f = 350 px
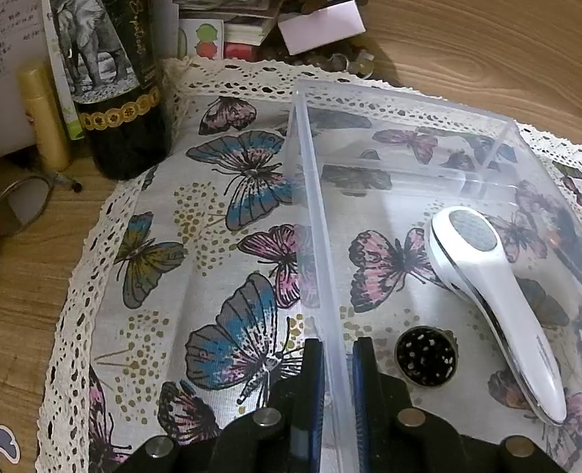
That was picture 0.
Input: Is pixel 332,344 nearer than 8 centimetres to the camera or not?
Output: No.
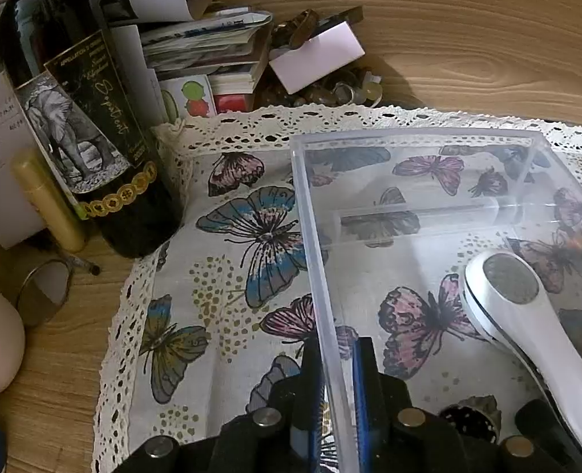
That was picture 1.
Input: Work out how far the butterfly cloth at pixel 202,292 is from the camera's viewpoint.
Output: Approximately 21.6 centimetres.
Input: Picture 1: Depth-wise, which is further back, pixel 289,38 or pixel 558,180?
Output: Pixel 289,38, I'd say.
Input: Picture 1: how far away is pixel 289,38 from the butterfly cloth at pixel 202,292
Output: They're about 20.3 centimetres apart.
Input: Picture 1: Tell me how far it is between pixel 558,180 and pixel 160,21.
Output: approx 29.2 centimetres
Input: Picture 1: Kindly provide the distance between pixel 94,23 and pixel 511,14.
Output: The distance is about 37.3 centimetres.
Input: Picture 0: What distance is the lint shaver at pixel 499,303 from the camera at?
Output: Its depth is about 16.5 centimetres.
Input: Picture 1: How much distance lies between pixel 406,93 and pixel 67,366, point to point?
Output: Looks like 40.2 centimetres.
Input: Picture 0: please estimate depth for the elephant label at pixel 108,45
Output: Somewhere near 17.3 centimetres.
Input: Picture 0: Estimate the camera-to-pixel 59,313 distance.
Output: 18.0 centimetres from the camera.
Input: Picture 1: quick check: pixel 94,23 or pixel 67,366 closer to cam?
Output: That's pixel 94,23.
